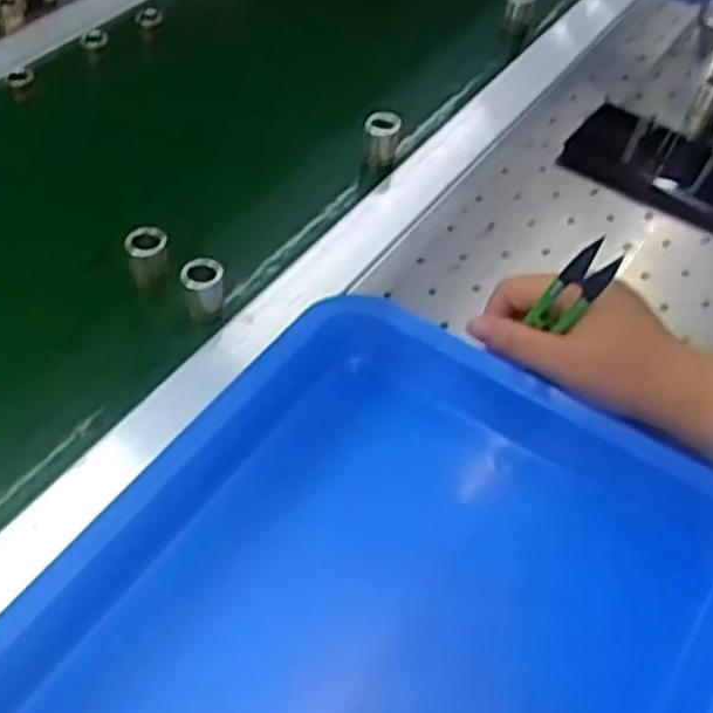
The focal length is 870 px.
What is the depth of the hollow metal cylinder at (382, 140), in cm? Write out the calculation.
Endpoints: (382, 110), (382, 167)
Real size: about 3.9 cm
Size in the image = 167 - 110 = 57 px
Distance = focal length * real size / size in the image = 870 * 3.9 / 57 = 59.5 cm
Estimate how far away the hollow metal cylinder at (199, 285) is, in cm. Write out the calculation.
Endpoints: (202, 257), (202, 322)
Real size: about 3.8 cm
Size in the image = 322 - 257 = 65 px
Distance = focal length * real size / size in the image = 870 * 3.8 / 65 = 50.9 cm
